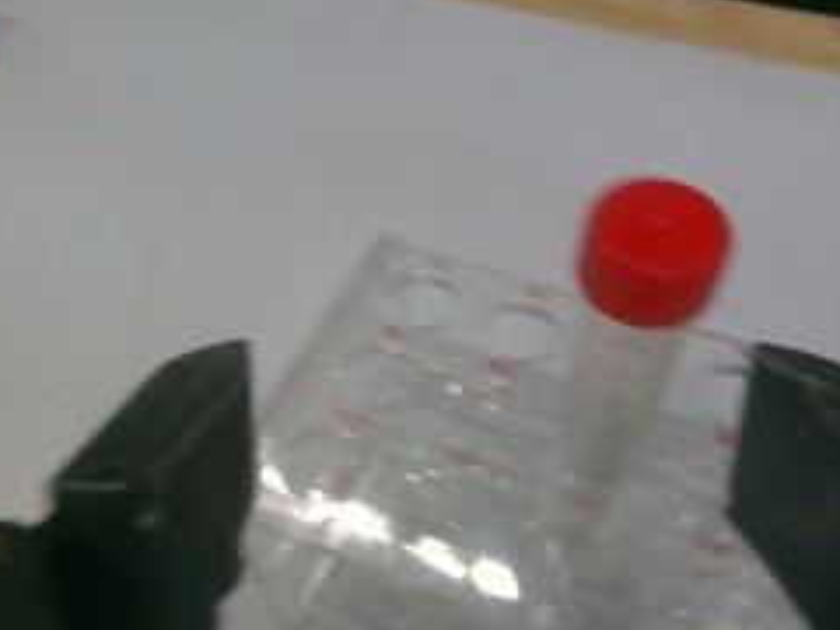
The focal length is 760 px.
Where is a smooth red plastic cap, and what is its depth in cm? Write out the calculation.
Pixel: (652, 246)
Edges: (628, 324), (676, 182)
Apparent size = sqrt((676 - 628)^2 + (324 - 182)^2) = 150 px
Actual size: about 2.2 cm
Depth = focal length * actual size / apparent size = 760 * 2.2 / 150 = 11.1 cm
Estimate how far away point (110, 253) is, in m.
0.291
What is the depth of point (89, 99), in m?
0.358
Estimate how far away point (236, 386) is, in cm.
8.4
